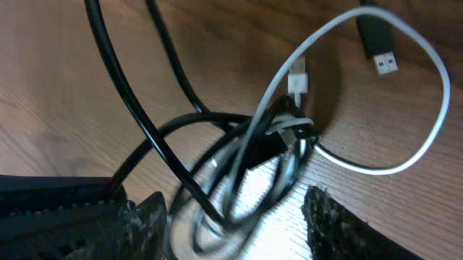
If this picture were projected onto a screen, which side would the black USB plug be on for the audience in front: left or right?
Options: left | right
right
Would turning the camera left swing it away from or toward the black USB plug?
Options: away from | toward
away from
